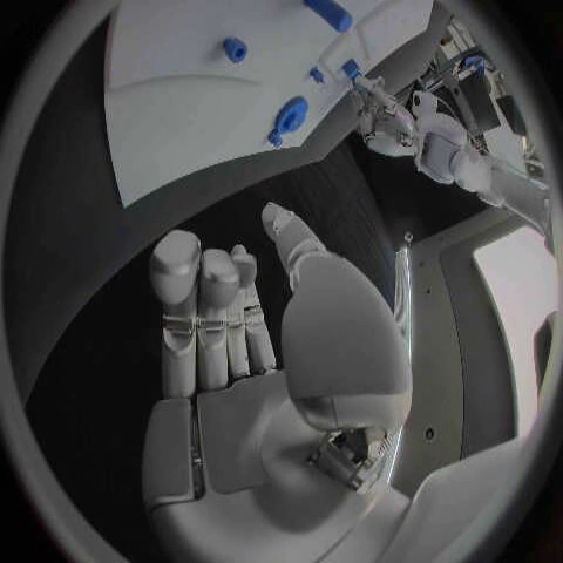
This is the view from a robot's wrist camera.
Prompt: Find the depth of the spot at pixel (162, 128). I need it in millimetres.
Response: That's 88 millimetres.

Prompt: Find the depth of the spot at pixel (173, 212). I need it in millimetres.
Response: That's 214 millimetres.

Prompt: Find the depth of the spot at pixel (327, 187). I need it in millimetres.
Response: That's 1328 millimetres.

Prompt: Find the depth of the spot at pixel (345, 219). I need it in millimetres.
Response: That's 1417 millimetres.

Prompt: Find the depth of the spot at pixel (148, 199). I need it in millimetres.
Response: That's 146 millimetres.

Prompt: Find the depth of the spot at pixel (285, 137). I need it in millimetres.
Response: That's 269 millimetres.

